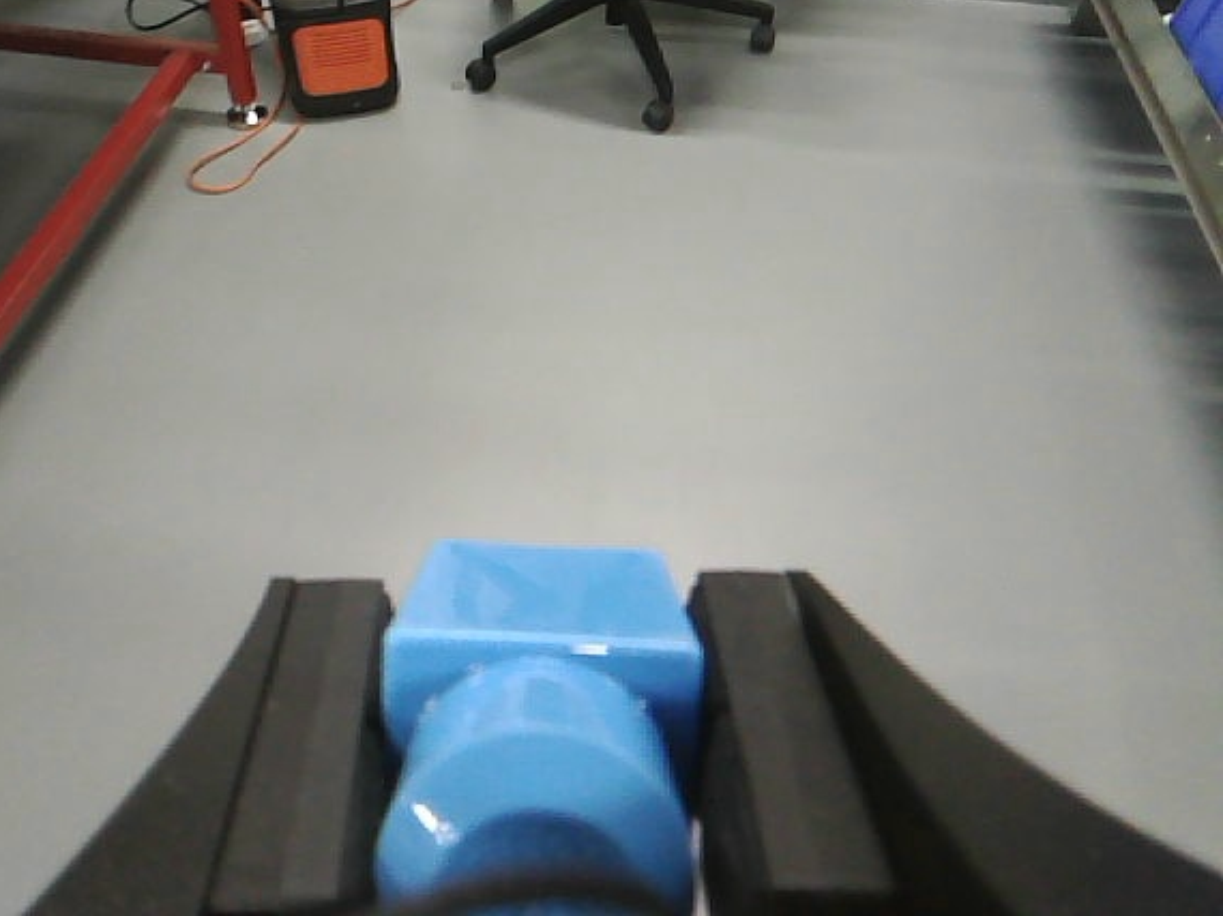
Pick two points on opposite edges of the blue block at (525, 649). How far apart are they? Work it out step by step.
Actual span ~ 3.1 cm
Edge pixels: (384, 638), (703, 665)
Apparent span = sqrt((703 - 384)**2 + (665 - 638)**2) = 320 px
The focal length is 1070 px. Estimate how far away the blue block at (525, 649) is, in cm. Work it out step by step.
Depth = focal length * actual span / apparent span = 1070 * 3.1 / 320 = 10.4 cm
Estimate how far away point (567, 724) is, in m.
0.092
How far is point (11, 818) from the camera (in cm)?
116.0
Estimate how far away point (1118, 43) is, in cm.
176.8
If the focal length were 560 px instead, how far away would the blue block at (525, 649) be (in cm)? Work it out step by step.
Depth = focal length * actual span / apparent span = 560 * 3.1 / 320 = 5.4 cm
